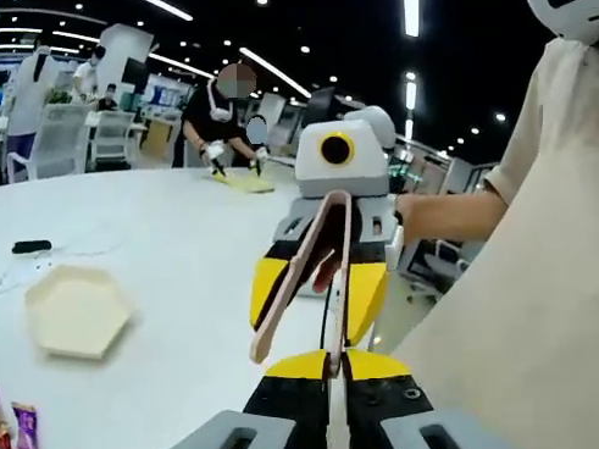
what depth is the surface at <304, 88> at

525.1 centimetres or so.

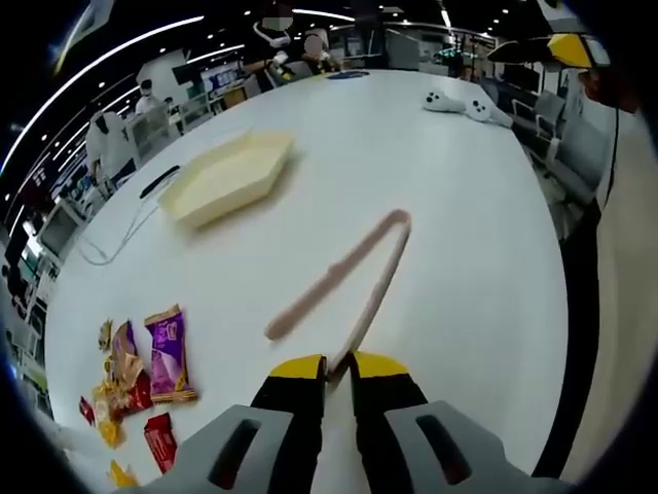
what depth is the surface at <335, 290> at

15.2 centimetres or so.

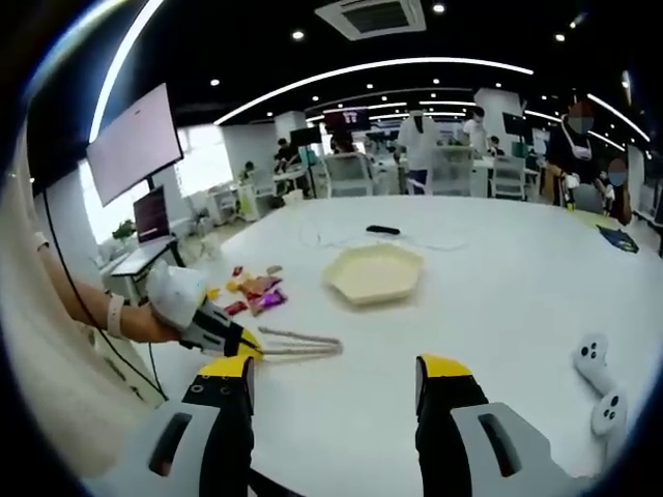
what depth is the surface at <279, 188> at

377.4 centimetres or so.

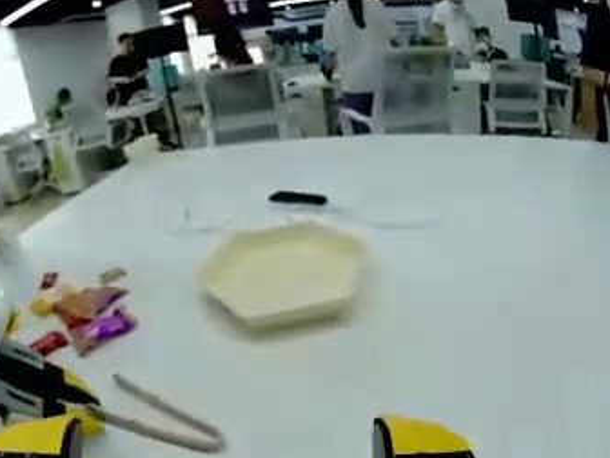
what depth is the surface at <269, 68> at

196.4 centimetres or so.

